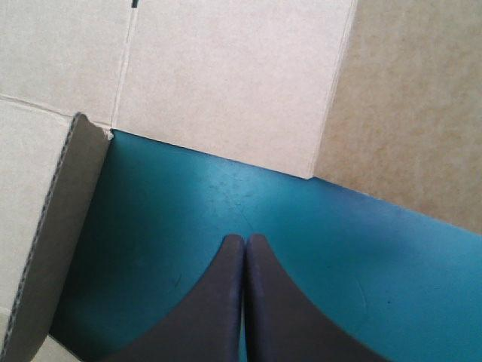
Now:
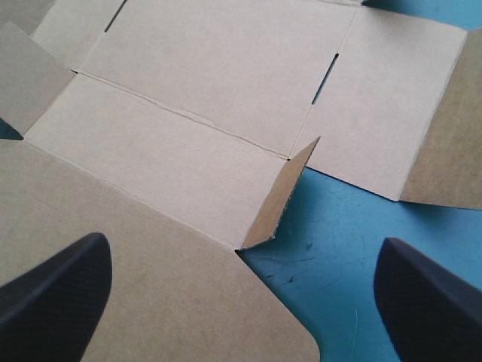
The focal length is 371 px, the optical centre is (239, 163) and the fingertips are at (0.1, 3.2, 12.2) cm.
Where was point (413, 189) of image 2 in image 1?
[334, 158]
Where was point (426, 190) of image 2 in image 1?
[358, 161]
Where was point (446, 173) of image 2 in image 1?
[393, 126]
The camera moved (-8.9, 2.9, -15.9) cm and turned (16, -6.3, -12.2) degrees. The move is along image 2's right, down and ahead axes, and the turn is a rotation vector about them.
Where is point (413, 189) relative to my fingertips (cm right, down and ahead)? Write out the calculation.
Match in image 1: (334, 158)
Lens distortion: small
Corrected for the turn = (334, 158) rotated by (-16, 6.3, 12.2) degrees = (371, 292)
Disparity in y = 292 - 189 = 103 px
Pixels from centre = 292 - 163 = 129 px
Depth = (focal length * move down - pixels from centre * move ahead) / disparity = (371 * 2.9 - 129 * (-15.9)) / 103 = (1075.9 - (-2051.1)) / 103 = 3127 / 103 = 30.4 cm
Right of the camera ≈ 14.0 cm
Down from the camera ≈ 2.1 cm
From the fingertips = (right, down, depth) - fingertips = (14.0, 2.1, 30.4) - (0.1, 3.2, 12.2) = (13.9, -1.1, 18.2) cm
Between the fingers? no
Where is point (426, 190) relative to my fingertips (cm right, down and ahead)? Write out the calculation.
Match in image 1: (358, 161)
Lens distortion: small
Corrected for the turn = (358, 161) rotated by (-16, 6.3, 12.2) degrees = (398, 302)
Disparity in y = 302 - 190 = 112 px
Pixels from centre = 302 - 163 = 139 px
Depth = (focal length * move down - pixels from centre * move ahead) / disparity = (371 * 2.9 - 139 * (-15.9)) / 112 = (1075.9 - (-2210.1)) / 112 = 3286 / 112 = 29.3 cm
Right of the camera ≈ 14.6 cm
Down from the camera ≈ 2.1 cm
From the fingertips = (right, down, depth) - fingertips = (14.6, 2.1, 29.3) - (0.1, 3.2, 12.2) = (14.5, -1.1, 17.1) cm
Between the fingers? no
